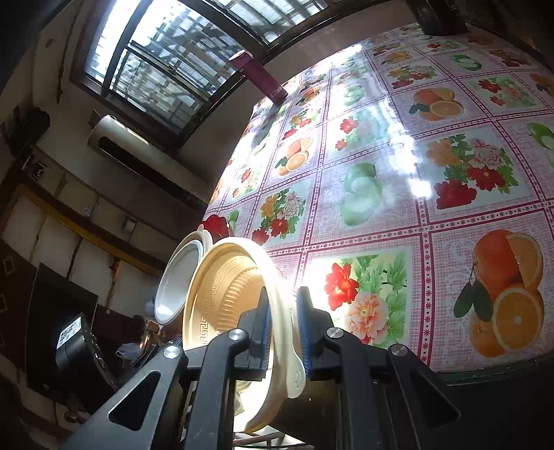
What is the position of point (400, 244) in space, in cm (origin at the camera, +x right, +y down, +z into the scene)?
(9.5, 0.5, 15.4)

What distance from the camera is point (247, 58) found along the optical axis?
467 mm

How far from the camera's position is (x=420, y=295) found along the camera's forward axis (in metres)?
0.12

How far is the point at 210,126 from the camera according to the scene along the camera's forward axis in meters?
1.55

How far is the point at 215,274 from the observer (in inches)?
7.06

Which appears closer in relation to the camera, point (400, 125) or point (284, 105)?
point (400, 125)

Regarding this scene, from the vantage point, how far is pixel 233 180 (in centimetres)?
46.9

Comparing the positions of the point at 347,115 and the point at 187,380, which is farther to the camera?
the point at 347,115

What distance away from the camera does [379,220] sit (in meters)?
0.18

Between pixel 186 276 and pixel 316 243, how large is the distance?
0.21m

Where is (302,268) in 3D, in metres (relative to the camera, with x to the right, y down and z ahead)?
(0.020, 0.031, 0.215)

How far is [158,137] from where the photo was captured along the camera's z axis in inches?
66.97

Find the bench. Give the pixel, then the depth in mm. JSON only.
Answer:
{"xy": [398, 172], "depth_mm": 186}

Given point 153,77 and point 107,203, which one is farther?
point 107,203

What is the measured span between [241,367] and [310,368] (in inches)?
0.97

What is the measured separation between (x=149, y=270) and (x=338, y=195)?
6.740 feet

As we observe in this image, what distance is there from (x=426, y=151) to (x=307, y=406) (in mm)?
265

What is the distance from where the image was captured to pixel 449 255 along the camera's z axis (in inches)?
4.73
